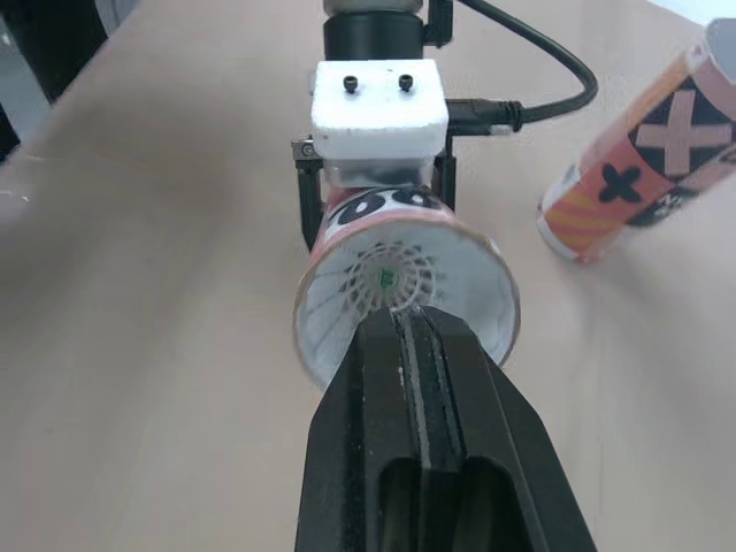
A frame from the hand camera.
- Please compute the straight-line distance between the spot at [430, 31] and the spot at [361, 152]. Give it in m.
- 0.096 metres.
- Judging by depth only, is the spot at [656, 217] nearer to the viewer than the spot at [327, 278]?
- No.
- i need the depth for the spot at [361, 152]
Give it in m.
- 0.161 metres.
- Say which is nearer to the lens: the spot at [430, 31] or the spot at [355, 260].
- The spot at [355, 260].
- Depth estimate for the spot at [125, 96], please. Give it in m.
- 0.310 metres.
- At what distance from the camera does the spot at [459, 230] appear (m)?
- 0.131 metres.
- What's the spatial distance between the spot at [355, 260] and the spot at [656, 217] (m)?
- 0.226 metres.
